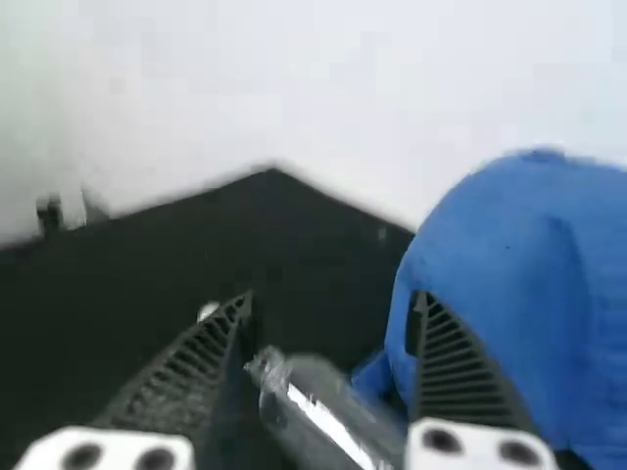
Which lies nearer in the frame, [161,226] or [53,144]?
[161,226]

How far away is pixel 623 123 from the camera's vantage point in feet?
0.919

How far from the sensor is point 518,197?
0.643 feet

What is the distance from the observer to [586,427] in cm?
18.2

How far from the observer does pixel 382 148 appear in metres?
0.414

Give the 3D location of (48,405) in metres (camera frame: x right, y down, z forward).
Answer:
(-0.132, 0.090, 0.227)

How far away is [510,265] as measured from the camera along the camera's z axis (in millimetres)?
184

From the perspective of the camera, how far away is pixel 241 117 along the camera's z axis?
1.808ft

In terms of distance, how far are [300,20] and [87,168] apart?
774 mm

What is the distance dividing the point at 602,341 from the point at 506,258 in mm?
46

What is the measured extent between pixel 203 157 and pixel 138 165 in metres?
0.240

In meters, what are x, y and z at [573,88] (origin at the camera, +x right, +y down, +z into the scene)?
(0.174, -0.093, 0.292)

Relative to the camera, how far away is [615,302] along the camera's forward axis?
16.8 centimetres

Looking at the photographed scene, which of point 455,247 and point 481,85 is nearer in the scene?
point 455,247

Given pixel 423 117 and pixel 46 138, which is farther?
pixel 46 138

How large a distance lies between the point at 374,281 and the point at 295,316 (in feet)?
0.213

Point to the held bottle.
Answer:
[323,406]

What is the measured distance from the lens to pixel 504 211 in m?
0.195
